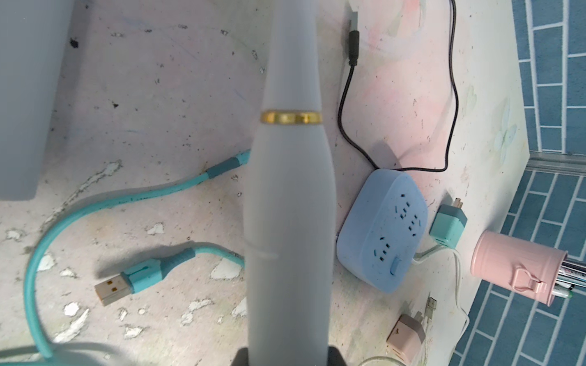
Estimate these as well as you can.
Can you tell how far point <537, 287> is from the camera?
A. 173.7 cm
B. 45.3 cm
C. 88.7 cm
B
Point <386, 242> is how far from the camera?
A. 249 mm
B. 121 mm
A
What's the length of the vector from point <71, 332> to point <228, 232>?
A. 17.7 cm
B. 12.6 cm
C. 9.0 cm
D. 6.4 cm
C
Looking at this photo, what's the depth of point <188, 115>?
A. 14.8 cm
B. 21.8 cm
A
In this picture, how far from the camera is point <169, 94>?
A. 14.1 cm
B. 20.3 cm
A
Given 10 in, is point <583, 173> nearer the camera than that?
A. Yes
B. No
B
